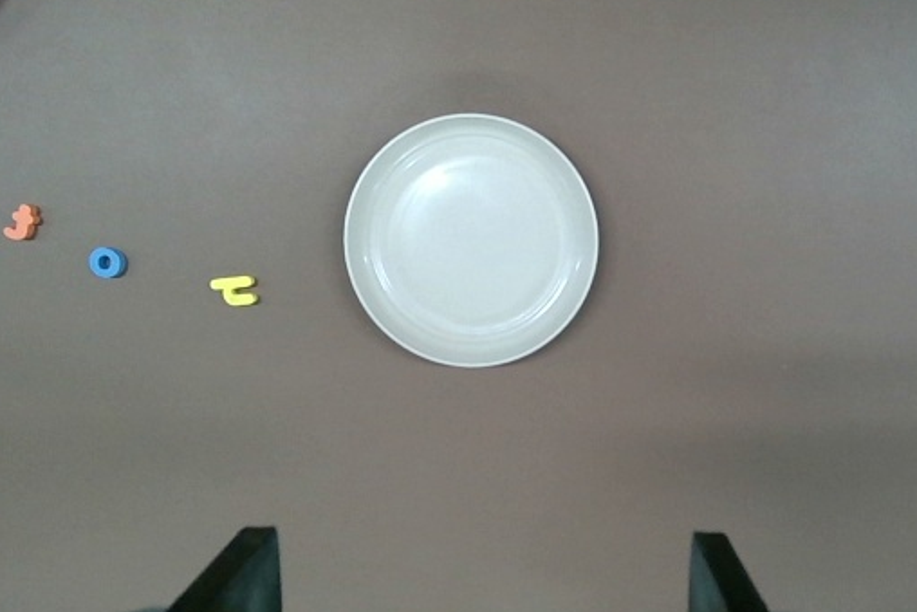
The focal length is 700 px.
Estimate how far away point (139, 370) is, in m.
0.584
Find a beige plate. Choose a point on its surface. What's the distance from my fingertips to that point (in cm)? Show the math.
Where the fingertips would meet: at (491, 547), depth ≈ 16.4 cm
Beige plate: at (473, 239), depth ≈ 56.5 cm
Ahead = object depth - fingertip depth = 56.5 - 16.4 = 40.1 cm
Right of the fingertips ≈ -4.0 cm
Down from the fingertips ≈ -10.4 cm
Distance = √(ahead² + right² + down²) = √(40.1² + (-4.0)² + (-10.4)²) = 41.6 cm
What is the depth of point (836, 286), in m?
0.578
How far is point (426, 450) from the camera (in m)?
0.596
